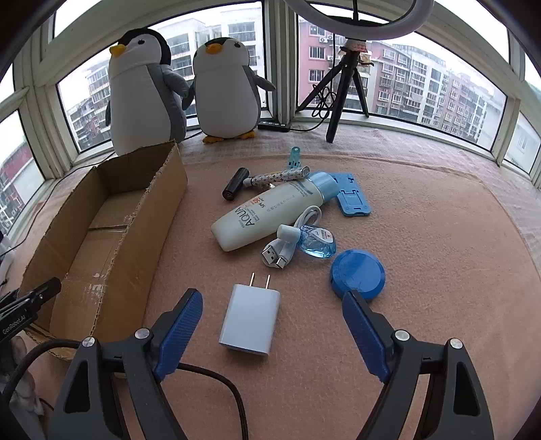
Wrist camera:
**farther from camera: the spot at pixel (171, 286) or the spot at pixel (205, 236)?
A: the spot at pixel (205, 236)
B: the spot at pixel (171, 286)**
A

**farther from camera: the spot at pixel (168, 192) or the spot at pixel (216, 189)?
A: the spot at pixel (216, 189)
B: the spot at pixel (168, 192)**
A

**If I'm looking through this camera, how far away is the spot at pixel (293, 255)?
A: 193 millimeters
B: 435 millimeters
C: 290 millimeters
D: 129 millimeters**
A

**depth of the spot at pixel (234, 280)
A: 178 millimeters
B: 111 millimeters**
A

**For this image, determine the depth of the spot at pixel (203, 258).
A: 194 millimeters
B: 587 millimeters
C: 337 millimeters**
A

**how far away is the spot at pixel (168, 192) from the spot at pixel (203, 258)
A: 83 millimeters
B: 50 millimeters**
A

